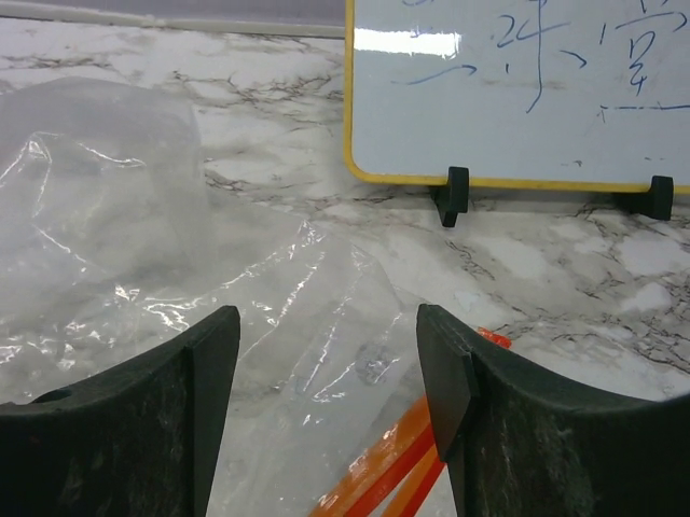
The camera is separated from point 193,273 by 0.272 meters.
Depth-wise, of point 386,422 and point 137,414, the nearer is point 137,414.
Seen from the camera, point 581,196 lies at a depth of 0.334 meters.
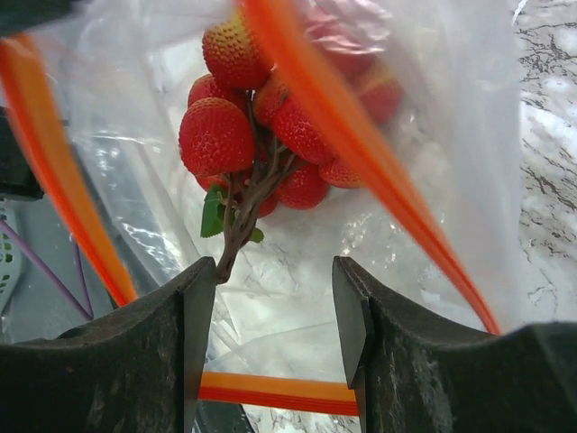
The camera is separated from point 364,412 by 0.093 meters.
Depth-wise, of point 479,78 and point 75,341, the nearer is point 75,341.
Seen from the camera, point 183,59 lies at a depth of 0.358 meters.
